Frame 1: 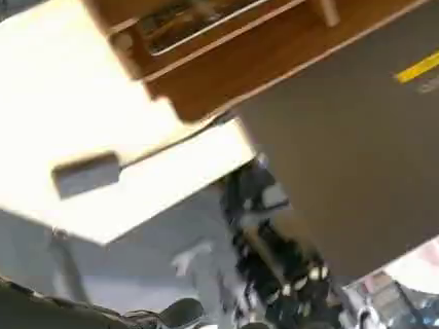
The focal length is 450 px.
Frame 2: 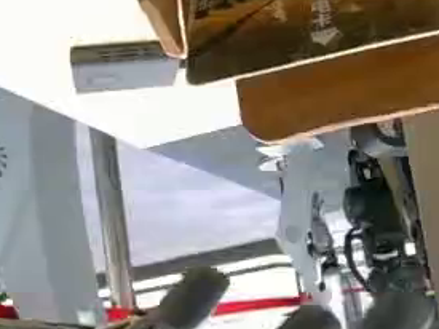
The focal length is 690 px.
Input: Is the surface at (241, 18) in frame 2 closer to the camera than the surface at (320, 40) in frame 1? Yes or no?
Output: Yes
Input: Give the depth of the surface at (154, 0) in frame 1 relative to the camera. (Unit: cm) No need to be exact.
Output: 20
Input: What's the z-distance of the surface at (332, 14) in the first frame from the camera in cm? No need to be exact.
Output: 24
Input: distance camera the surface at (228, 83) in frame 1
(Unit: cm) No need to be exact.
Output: 24
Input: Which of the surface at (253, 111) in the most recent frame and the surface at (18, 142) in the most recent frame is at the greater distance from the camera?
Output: surface at (18, 142) in the most recent frame
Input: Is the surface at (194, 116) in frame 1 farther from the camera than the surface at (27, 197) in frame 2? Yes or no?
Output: No
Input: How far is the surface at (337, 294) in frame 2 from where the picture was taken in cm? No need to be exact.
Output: 212
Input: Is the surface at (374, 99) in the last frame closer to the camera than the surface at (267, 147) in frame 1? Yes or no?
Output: Yes
